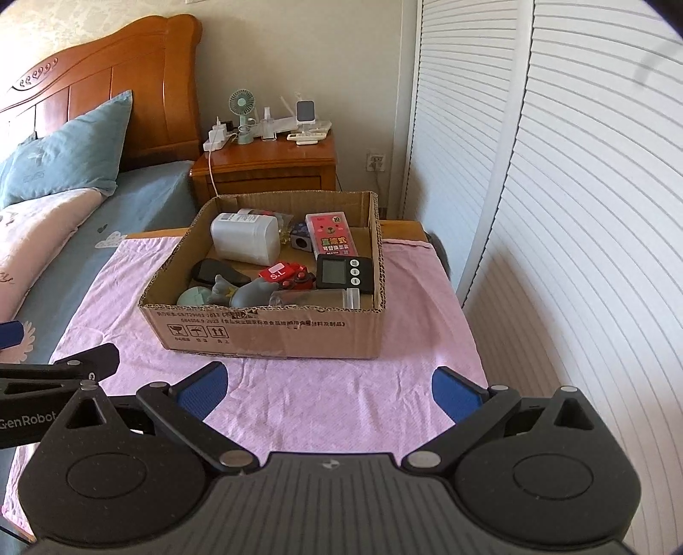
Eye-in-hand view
### Compute the depth of the white plastic container at column 243, row 238 in camera coordinates. Measure in inches. Format: JSON
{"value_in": 15.3}

### What's the actual width across the white plastic container at column 243, row 238 (inches)? Format: JSON
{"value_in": 2.5}

### Which would the camera see as farther away: the black digital timer or the cardboard box? Format: JSON
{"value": "black digital timer"}

### Straight-line distance, the white plastic container at column 243, row 238 to the cardboard box at column 316, row 332 (inches)? Format: JSON
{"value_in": 6.8}

